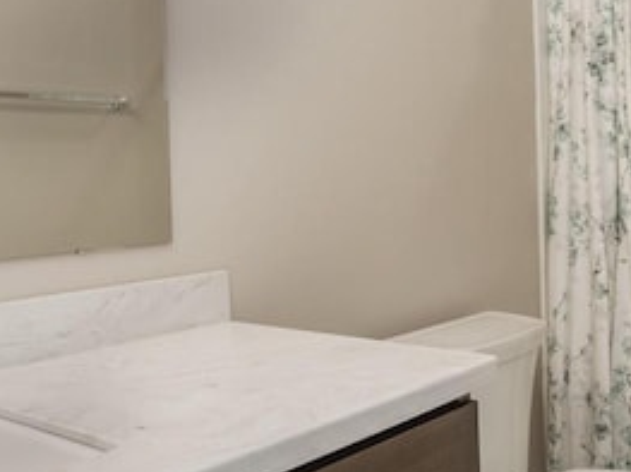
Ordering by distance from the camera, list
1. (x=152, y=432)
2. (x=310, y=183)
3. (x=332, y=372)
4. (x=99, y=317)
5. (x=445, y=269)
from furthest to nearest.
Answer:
(x=445, y=269) → (x=310, y=183) → (x=99, y=317) → (x=332, y=372) → (x=152, y=432)

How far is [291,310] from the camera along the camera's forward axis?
1.72m

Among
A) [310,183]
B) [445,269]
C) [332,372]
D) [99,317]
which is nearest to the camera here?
[332,372]

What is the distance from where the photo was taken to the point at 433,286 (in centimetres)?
207

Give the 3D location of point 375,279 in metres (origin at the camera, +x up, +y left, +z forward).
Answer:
(-0.10, -0.14, 1.91)

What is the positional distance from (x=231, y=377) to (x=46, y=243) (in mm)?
442

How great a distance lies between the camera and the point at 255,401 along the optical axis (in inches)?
38.0

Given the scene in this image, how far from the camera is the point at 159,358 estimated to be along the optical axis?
125 centimetres

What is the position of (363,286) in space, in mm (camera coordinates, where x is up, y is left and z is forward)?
(-112, -113, 1883)

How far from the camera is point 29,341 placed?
129cm

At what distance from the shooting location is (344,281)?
184cm

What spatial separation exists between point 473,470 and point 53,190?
0.78 m

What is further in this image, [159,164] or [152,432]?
[159,164]

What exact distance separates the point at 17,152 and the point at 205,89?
36cm

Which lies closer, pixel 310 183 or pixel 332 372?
pixel 332 372

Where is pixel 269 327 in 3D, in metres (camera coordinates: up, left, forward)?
(-0.16, 0.08, 1.53)

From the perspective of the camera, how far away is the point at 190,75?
5.02ft

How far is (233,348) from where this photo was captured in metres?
1.28

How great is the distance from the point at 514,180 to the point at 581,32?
465mm

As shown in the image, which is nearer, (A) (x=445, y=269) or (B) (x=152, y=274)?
(B) (x=152, y=274)

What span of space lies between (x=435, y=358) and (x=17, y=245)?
0.66 metres

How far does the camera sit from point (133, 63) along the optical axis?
1463mm

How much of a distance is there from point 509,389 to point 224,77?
3.09 ft
